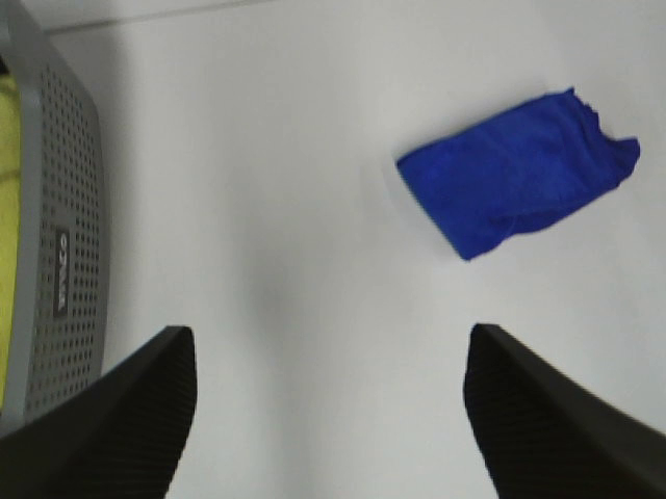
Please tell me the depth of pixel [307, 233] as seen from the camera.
about 0.433 m
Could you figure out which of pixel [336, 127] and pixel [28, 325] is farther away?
pixel [336, 127]
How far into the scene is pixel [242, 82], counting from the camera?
about 0.445 m
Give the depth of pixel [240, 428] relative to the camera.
about 0.408 m
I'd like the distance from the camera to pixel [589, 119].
about 0.424 m
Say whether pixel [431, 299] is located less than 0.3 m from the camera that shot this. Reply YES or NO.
NO
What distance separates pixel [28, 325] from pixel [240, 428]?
about 0.199 m
